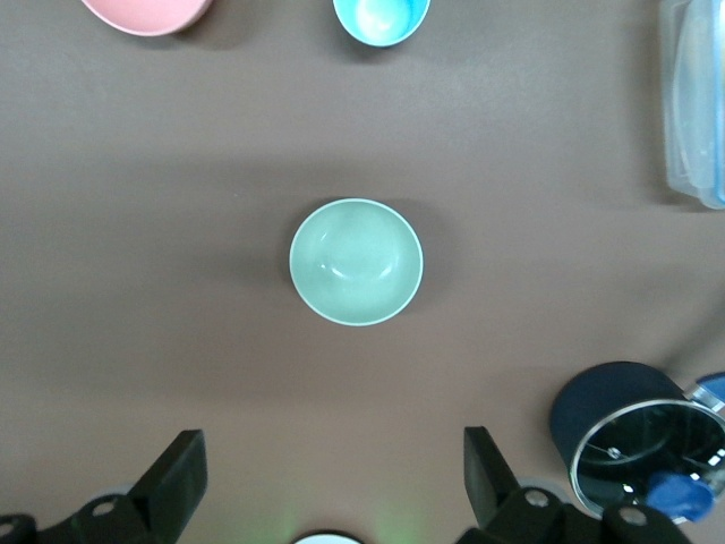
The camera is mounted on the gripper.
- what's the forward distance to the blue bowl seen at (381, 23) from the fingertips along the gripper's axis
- About 284 millimeters.
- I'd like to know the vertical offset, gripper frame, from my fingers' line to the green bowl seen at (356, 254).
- Up: 43 millimeters.
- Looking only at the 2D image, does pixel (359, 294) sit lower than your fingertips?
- No.
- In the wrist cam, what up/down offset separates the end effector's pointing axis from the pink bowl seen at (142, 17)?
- Up: 271 millimeters.
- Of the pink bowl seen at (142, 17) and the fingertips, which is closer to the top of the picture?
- The pink bowl seen at (142, 17).
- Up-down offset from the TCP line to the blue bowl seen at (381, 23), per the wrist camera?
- Up: 268 millimeters.
